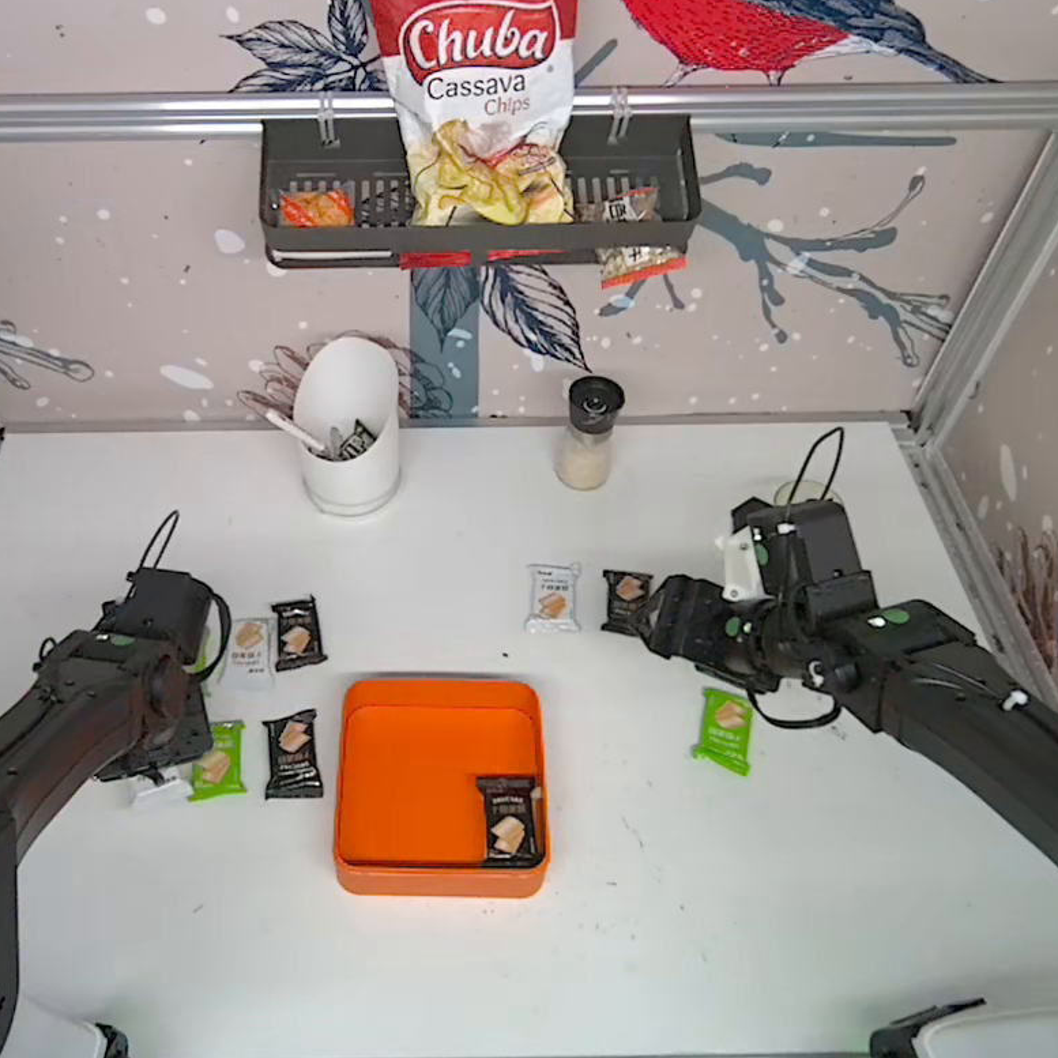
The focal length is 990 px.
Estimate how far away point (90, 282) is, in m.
1.13
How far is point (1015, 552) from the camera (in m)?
1.10
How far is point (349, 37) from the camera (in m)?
0.93
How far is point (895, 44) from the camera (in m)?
0.93
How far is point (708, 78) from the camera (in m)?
0.96
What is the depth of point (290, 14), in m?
0.91
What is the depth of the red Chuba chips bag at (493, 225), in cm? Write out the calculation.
Actual size: about 14.6 cm
Endpoints: (413, 225), (573, 225)
Apparent size = 573 - 413 = 160 px
Distance from the camera = focal length * actual size / apparent size = 990 * 14.6 / 160 = 90.3 cm
